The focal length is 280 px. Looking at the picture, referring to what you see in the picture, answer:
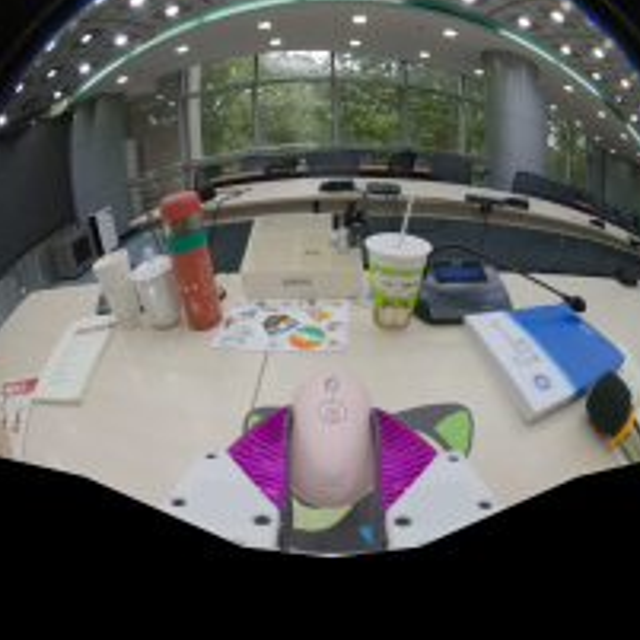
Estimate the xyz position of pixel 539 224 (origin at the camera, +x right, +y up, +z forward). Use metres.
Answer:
(1.494, 0.630, 1.362)

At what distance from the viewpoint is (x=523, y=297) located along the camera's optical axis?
0.48 meters

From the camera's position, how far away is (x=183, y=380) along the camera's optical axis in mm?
346

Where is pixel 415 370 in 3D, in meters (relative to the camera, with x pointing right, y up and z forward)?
(0.125, -0.068, 0.347)

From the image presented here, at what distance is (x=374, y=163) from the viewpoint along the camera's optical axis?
3798 mm

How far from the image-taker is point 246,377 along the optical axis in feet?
1.16

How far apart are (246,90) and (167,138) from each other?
1.70 m

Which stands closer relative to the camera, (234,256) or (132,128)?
(234,256)

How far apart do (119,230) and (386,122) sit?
207.42 inches

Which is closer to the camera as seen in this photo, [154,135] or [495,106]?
[495,106]

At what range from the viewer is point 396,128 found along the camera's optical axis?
4116mm

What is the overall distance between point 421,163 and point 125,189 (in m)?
5.33

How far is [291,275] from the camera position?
48.8 cm

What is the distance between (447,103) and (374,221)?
4670 mm

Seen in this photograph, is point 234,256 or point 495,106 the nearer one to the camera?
point 234,256

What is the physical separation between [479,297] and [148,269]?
563 millimetres

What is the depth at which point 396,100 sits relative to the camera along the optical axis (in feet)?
12.36

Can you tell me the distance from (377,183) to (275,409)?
1526mm

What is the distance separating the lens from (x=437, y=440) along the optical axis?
0.26 meters

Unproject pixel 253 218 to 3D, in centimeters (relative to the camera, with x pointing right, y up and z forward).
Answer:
(-38.9, 58.0, 149.6)

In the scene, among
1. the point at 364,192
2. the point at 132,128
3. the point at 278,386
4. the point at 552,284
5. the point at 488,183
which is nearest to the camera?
the point at 278,386

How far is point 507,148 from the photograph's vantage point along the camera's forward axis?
2.56m

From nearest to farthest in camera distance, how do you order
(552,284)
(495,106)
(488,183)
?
(552,284) < (495,106) < (488,183)
